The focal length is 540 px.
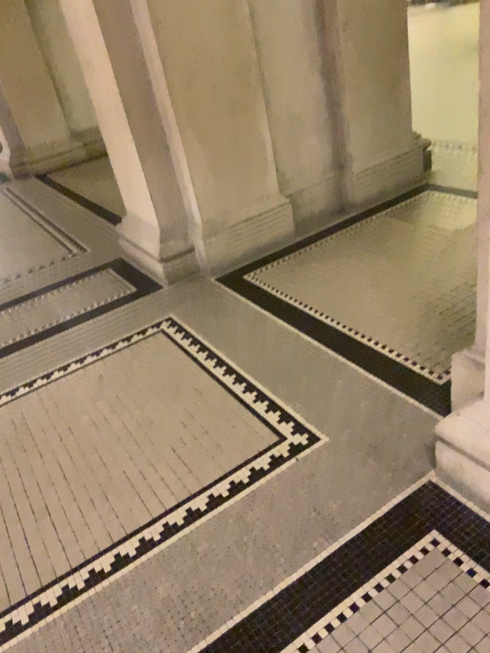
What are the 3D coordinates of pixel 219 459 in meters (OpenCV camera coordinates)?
(-0.08, 0.48, 1.85)

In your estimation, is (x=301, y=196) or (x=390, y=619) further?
(x=301, y=196)

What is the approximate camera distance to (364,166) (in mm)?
3451

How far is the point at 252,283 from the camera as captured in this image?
2.96 metres

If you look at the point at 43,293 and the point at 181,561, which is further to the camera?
the point at 43,293

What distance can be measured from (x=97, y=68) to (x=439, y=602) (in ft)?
9.21

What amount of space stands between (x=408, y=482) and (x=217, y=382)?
89cm

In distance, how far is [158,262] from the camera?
10.4ft

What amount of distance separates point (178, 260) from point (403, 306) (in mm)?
1335

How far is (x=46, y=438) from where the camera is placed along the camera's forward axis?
2.13m

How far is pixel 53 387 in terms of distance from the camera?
2.45 meters

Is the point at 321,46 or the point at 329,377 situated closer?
the point at 329,377

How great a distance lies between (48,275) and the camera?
12.1 ft

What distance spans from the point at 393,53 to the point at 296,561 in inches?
117

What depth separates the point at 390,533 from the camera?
147 centimetres

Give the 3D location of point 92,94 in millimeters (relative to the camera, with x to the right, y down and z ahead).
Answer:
(-844, -1251, 3016)

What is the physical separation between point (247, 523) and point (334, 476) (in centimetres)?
30

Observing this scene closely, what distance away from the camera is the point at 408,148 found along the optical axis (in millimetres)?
3584

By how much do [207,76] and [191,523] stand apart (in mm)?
2127

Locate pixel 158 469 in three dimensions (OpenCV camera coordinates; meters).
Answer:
(-0.29, 0.51, 1.86)

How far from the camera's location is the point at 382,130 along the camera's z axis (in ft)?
11.3

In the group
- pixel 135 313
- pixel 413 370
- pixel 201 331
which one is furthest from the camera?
pixel 135 313

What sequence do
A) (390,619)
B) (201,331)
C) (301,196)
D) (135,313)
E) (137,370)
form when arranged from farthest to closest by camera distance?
(301,196) → (135,313) → (201,331) → (137,370) → (390,619)
